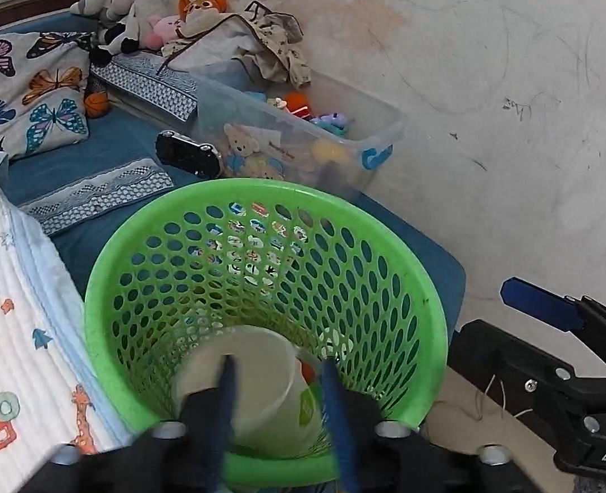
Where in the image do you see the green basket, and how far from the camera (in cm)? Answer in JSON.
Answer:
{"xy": [266, 212], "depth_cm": 34.8}

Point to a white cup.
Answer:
[260,392]

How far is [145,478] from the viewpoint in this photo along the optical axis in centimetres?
5.4

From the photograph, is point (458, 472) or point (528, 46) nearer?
point (458, 472)

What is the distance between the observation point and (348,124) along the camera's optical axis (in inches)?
33.59

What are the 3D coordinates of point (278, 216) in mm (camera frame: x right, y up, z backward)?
(-24, 31, -351)

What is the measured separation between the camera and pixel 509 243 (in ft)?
2.507

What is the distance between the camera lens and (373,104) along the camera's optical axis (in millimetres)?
797

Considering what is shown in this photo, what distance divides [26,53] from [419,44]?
1102mm

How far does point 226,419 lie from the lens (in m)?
0.083

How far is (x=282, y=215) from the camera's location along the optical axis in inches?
13.94

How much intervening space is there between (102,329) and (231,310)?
24.2cm

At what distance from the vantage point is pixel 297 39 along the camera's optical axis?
79.5cm

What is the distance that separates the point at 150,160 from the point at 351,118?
1.712ft

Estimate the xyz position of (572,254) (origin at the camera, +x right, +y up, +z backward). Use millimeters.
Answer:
(672, 0, -667)

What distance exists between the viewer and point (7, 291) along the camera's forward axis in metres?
0.181

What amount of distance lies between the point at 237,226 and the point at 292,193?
0.215 ft

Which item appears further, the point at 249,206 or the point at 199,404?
the point at 249,206

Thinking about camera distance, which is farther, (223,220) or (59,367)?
(223,220)
